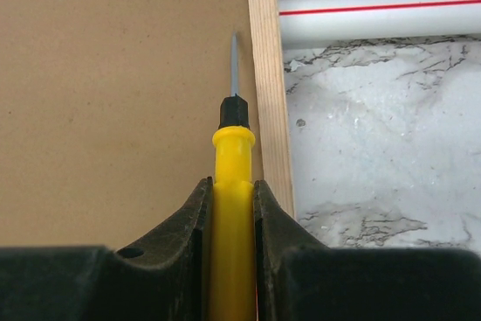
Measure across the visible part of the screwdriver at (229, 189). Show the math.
True size ≈ 1.5 cm
Edge pixels: (213, 189), (252, 190)
Size in pixels = √((252 − 213)² + (190 − 189)²) = 39 px
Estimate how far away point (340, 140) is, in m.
0.219
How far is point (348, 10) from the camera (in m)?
0.193
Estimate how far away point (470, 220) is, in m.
0.209
